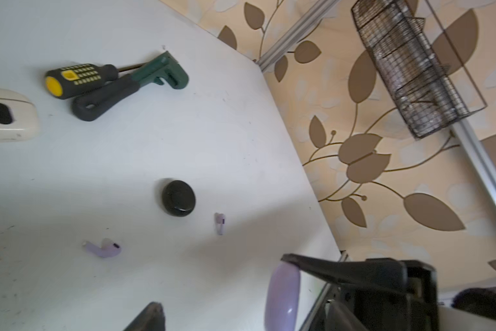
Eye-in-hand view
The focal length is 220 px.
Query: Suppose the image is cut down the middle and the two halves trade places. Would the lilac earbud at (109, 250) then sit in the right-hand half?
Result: yes
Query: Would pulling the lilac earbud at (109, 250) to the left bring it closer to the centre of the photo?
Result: no
